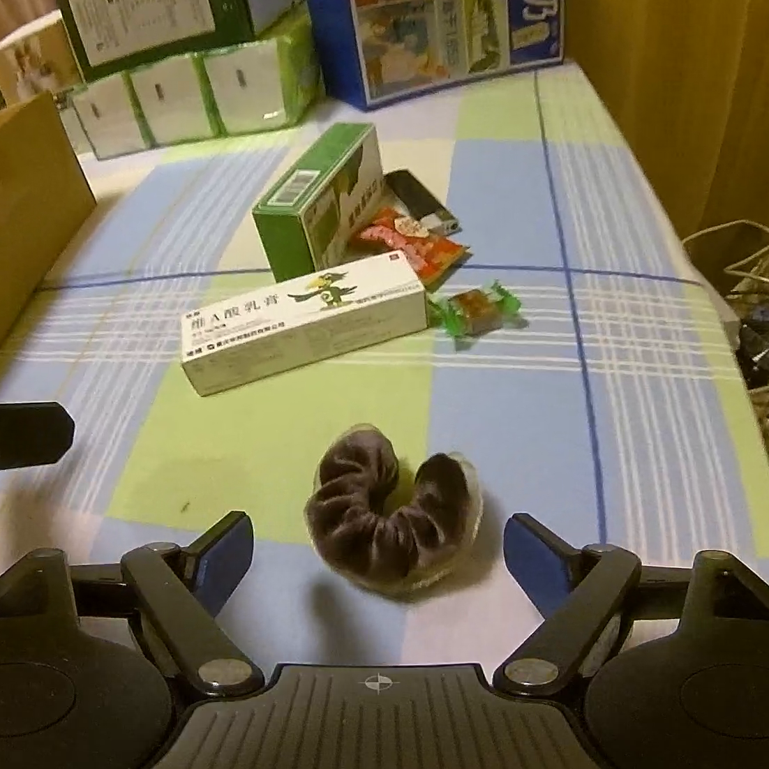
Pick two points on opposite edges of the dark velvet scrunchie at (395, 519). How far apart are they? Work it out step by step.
True size ≈ 5.8 cm
Opposite edges: (314, 488), (474, 543)
Size in the image = √((474 - 314)² + (543 - 488)²) = 169 px
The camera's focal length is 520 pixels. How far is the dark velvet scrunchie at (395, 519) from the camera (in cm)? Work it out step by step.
Distance = focal length × true size / size in the image = 520 × 5.8 / 169 = 17.8 cm
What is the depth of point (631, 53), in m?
0.518
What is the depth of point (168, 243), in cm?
35.7
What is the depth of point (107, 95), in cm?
42.4
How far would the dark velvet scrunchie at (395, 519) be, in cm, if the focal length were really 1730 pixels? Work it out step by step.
Distance = focal length × true size / size in the image = 1730 × 5.8 / 169 = 59.4 cm
